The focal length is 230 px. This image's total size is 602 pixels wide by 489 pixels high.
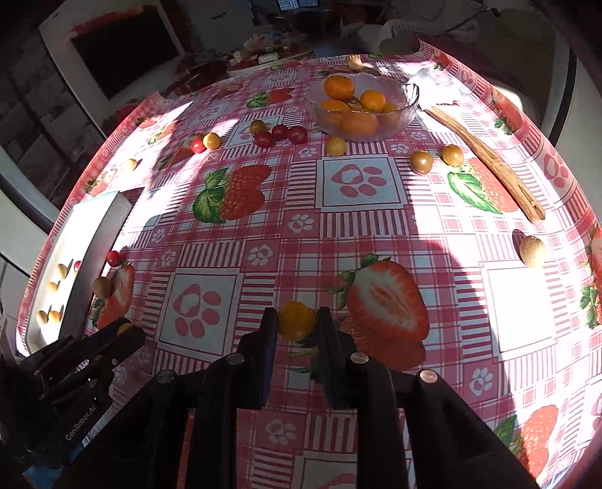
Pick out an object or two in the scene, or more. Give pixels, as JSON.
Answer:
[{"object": "glass bowl", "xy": [408, 101]}, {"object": "tan fruit", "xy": [532, 251]}]

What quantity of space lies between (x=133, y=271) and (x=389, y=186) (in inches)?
10.42

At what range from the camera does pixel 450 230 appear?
0.482 feet

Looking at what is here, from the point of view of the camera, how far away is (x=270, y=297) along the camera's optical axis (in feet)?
0.510

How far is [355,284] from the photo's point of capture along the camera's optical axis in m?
0.146

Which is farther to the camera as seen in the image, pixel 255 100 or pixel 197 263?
pixel 255 100

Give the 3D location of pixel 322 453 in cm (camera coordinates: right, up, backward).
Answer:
(1.6, -11.5, -9.8)

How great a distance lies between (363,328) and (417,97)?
219 millimetres

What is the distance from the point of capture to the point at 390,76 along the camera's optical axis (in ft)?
1.014

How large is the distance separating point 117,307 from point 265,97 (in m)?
0.388

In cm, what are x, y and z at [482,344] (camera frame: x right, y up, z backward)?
(12.0, -5.6, -10.4)

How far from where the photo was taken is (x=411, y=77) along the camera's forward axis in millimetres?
218

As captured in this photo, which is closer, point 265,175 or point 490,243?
point 490,243

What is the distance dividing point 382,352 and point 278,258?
0.096 m

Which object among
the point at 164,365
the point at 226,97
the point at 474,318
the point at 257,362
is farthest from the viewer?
the point at 226,97

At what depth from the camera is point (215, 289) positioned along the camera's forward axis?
16.9cm

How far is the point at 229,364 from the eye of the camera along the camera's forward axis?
0.074m

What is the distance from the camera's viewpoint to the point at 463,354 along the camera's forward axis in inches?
4.16
